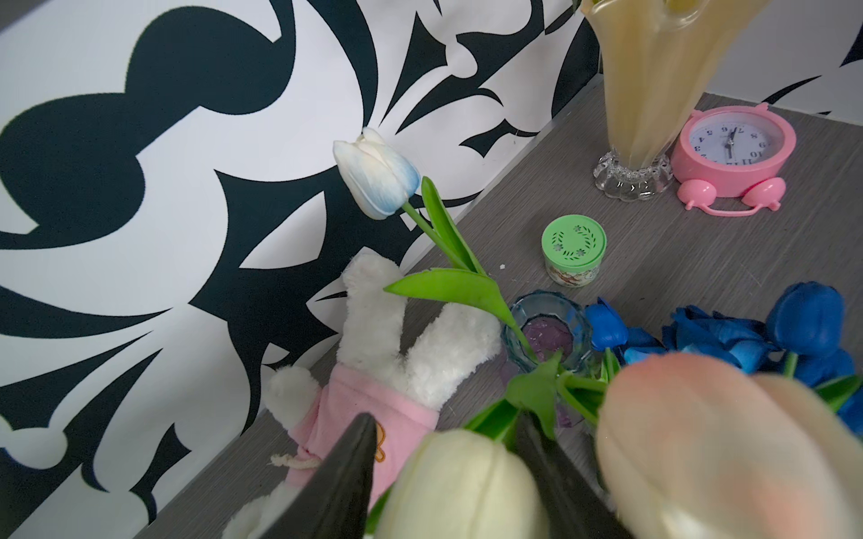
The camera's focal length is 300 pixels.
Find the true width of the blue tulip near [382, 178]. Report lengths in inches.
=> 1.2 inches, roughly.
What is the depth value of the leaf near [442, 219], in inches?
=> Approximately 8.3 inches.
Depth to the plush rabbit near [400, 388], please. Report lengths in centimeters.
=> Close to 29.5 centimeters.
